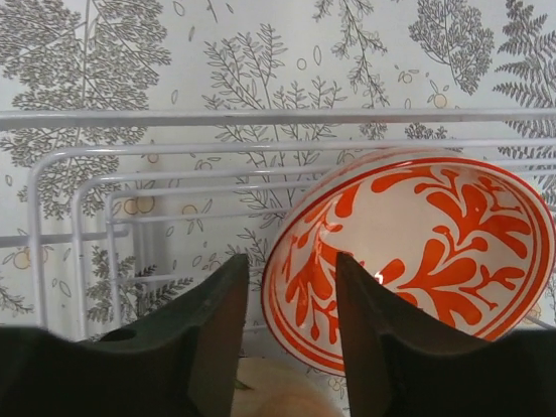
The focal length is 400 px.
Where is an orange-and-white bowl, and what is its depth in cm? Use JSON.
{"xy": [451, 232], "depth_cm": 18.1}
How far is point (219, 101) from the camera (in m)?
0.221
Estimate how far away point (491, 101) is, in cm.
25.6
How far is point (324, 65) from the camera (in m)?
0.234
